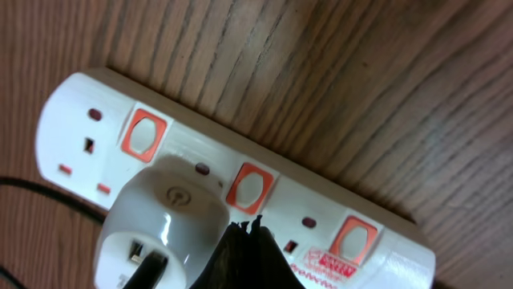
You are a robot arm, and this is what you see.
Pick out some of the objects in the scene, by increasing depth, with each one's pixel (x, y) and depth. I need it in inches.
white smart plug: [162, 212]; 3.6 in
white power strip: [100, 128]; 4.7 in

